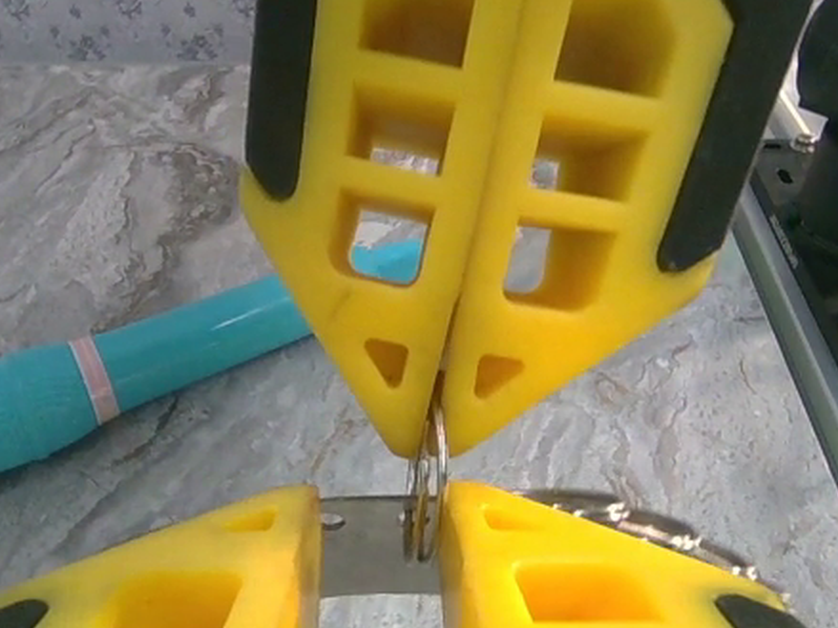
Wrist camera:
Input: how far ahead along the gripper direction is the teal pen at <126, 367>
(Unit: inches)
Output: 7.4
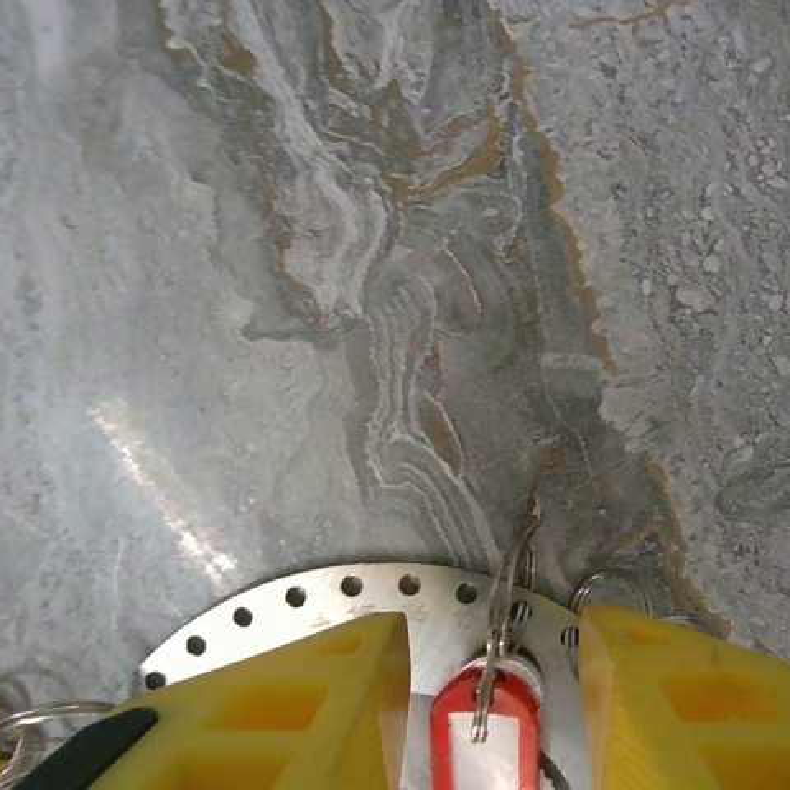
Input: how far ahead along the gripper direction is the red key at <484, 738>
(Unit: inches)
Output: 0.6
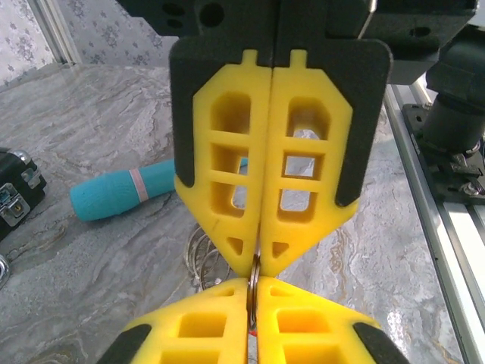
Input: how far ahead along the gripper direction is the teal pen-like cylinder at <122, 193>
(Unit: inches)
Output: 7.7
